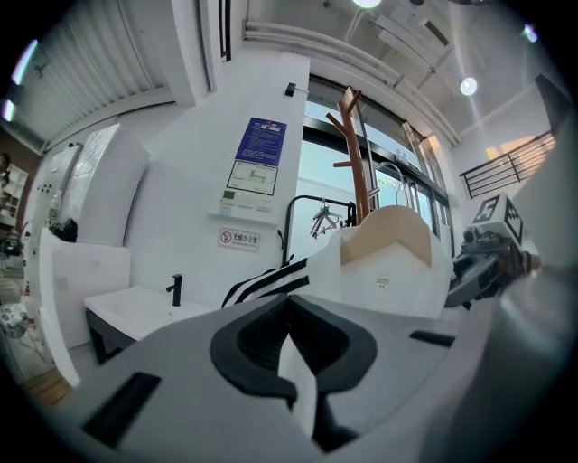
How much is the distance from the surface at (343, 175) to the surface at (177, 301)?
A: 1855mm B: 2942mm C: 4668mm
A
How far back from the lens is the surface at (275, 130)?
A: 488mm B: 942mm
B
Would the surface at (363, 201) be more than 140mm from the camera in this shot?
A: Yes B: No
A
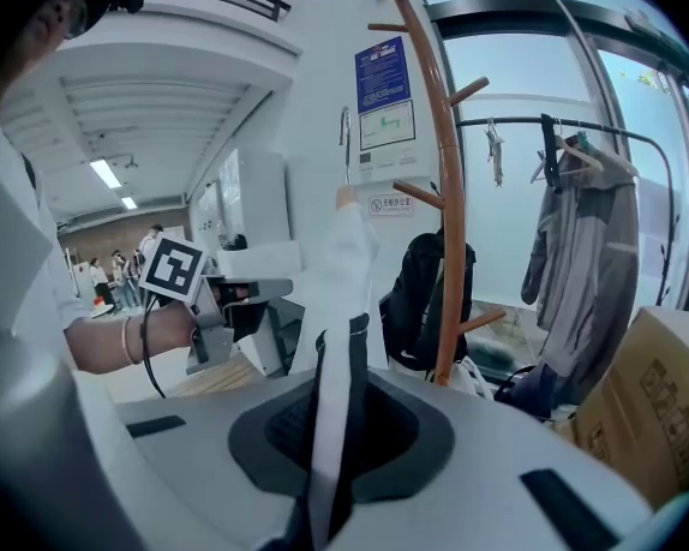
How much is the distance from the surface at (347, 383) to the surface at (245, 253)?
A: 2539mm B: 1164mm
B
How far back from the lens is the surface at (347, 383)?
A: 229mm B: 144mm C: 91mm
C
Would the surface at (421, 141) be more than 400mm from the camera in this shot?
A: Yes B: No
A
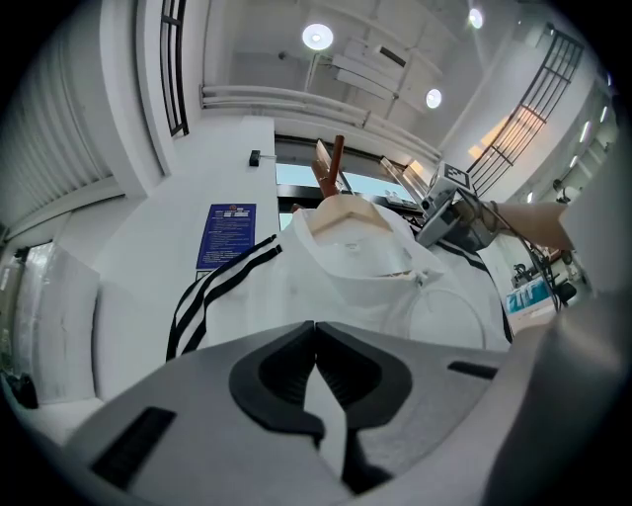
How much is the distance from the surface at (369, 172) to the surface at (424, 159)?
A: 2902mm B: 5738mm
A
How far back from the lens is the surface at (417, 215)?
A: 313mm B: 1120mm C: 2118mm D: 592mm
C
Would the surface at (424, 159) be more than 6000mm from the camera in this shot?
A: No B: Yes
A
